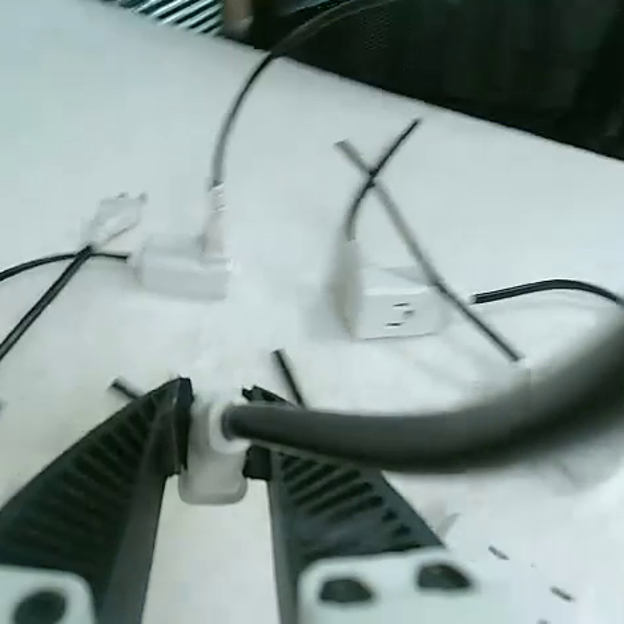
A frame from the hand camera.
> Work out how far the white plug at (119,212) is from the camera's viewpoint. Give it in metres. Number only.
0.349
> length the white plug at (119,212) please
Give it in metres. Number only.
0.041
